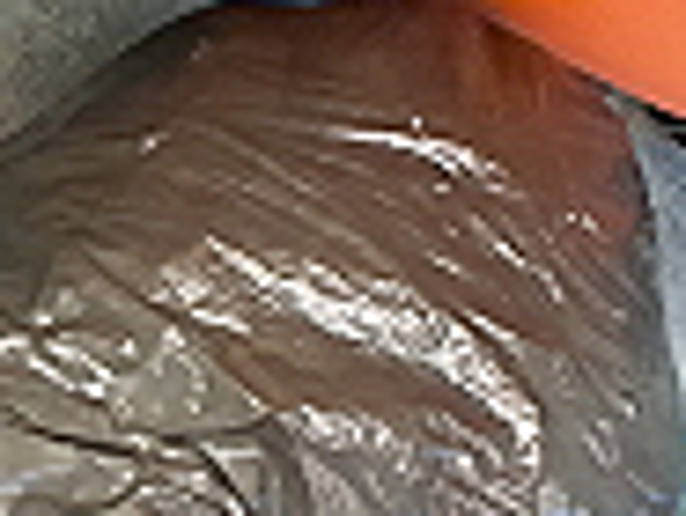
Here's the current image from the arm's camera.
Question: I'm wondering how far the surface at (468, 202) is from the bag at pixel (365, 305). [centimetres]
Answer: 5.2 cm

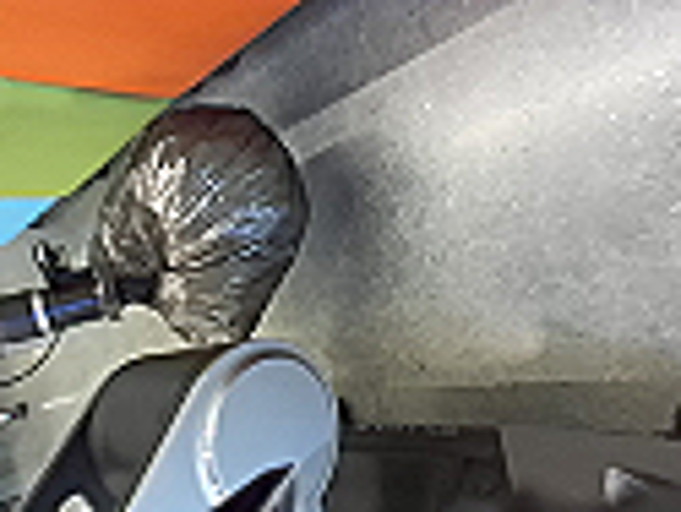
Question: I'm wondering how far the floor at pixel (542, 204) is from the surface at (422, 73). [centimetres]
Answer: 24.8 cm

